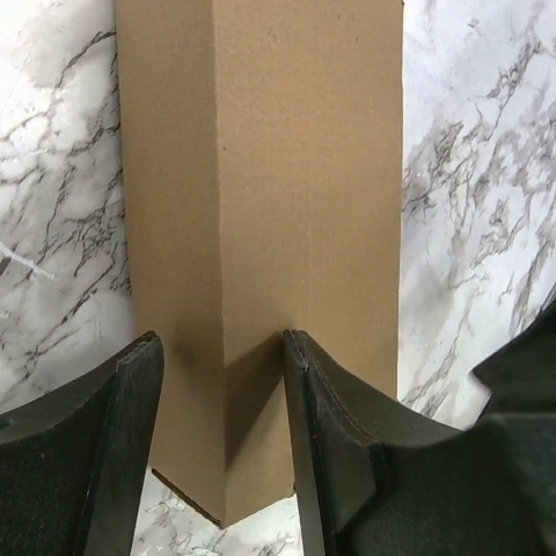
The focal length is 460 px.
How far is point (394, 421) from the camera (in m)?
0.07
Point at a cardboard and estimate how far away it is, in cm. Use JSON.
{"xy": [261, 104], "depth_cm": 13.2}
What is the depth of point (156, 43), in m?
0.14
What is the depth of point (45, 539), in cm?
6.6
